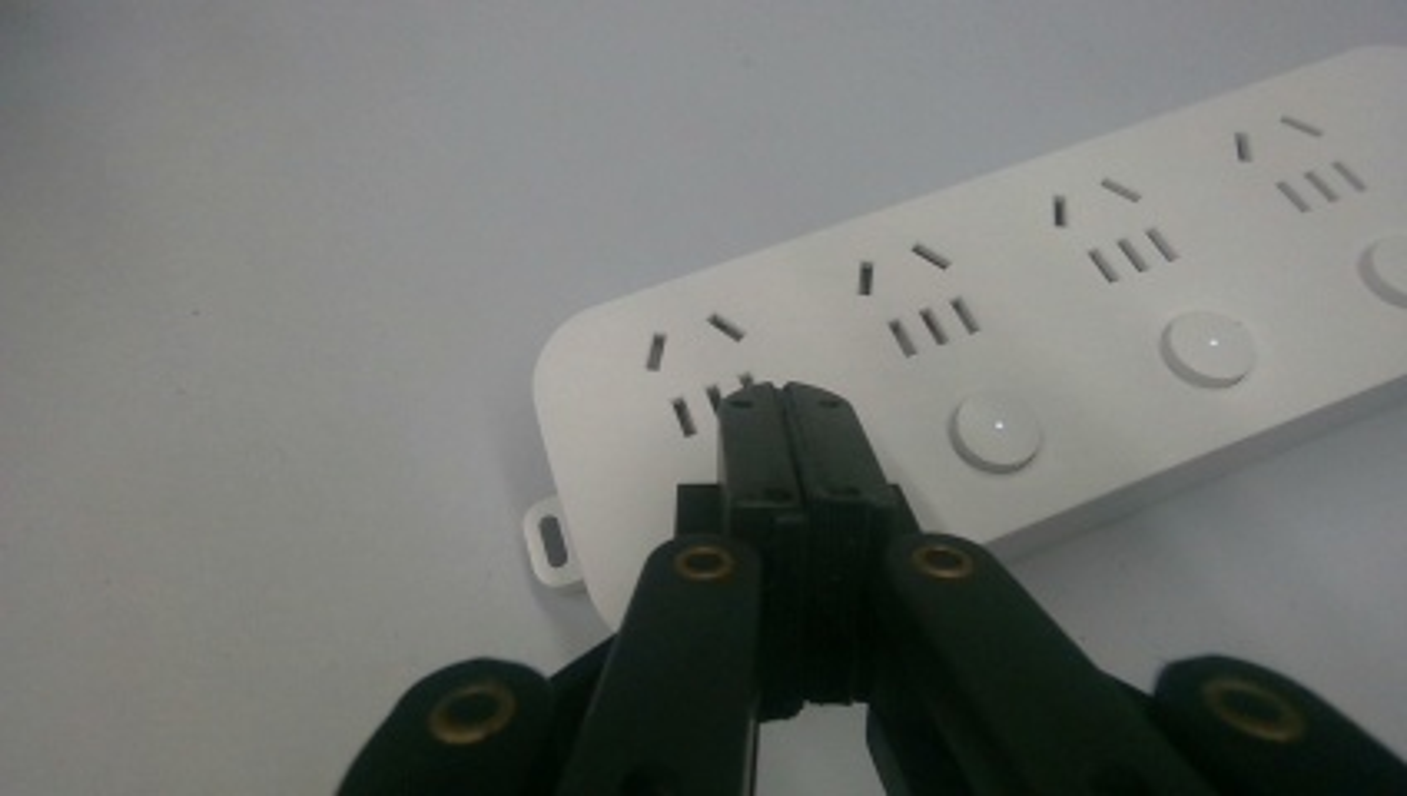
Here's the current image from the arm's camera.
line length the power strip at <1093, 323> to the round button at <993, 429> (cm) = 3
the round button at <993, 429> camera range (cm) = 12
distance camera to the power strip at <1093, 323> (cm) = 13
